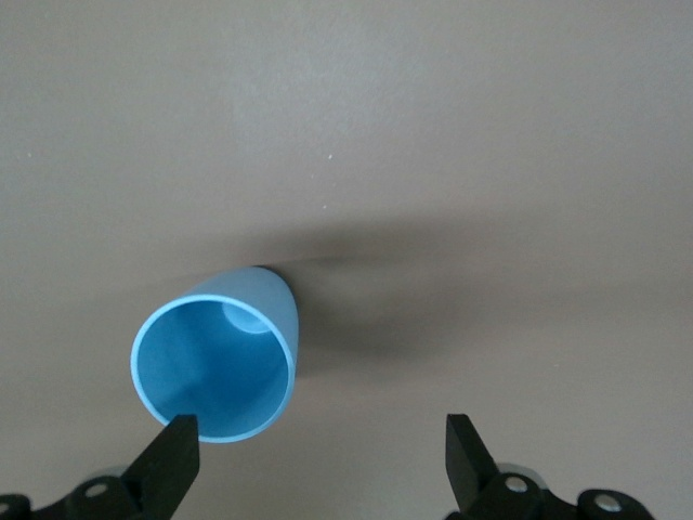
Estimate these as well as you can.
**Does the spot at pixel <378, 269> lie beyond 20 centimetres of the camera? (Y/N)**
Y

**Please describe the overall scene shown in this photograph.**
A blue cup stands on a plain, greyish surface, with its open top facing the camera and a soft shadow extending to its right. Two black gripper fingers with visible metallic fasteners enter from the bottom edge of the image. The rest of the surface is largely empty apart from a few tiny pale specks.

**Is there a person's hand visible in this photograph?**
No, there is no person's hand visible in the photograph.

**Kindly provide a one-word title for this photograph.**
Cup

